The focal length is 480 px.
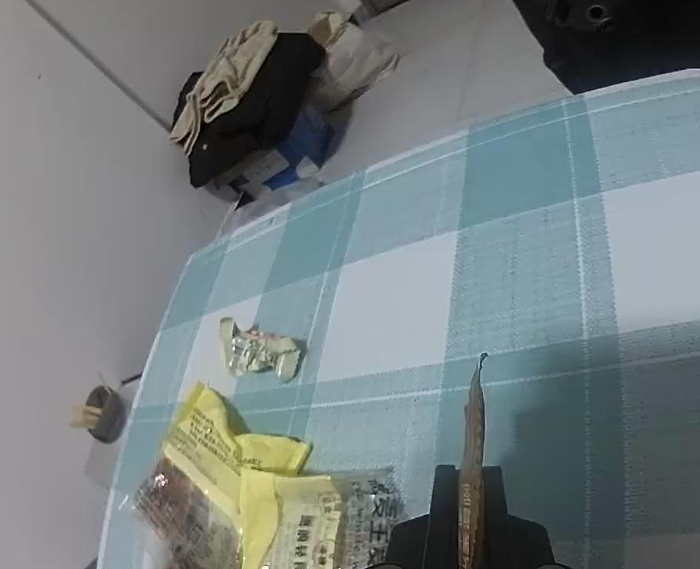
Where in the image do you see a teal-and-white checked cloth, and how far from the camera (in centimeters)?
(574, 284), 16.5 centimeters

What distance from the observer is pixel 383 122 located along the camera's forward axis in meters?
1.330

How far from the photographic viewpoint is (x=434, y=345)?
19.4 cm

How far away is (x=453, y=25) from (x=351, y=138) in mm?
619

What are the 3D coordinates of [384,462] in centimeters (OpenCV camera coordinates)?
(1.2, 6.9, 17.8)

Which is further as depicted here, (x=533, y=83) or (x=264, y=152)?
(x=264, y=152)

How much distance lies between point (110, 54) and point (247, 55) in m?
0.439

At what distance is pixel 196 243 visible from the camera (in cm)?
133.2

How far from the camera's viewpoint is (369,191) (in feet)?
0.964

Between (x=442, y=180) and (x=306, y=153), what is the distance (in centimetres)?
117.1

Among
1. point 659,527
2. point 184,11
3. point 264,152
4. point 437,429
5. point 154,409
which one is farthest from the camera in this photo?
point 184,11

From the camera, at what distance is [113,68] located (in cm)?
118.5

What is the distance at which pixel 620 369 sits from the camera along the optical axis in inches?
5.33

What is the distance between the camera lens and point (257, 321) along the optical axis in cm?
29.7

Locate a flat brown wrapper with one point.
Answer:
[474,440]

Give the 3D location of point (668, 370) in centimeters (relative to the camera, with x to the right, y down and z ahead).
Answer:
(9.8, 2.5, 12.3)

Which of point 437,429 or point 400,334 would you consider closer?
point 437,429

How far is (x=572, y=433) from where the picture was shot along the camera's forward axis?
135 millimetres

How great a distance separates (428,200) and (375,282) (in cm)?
5.3
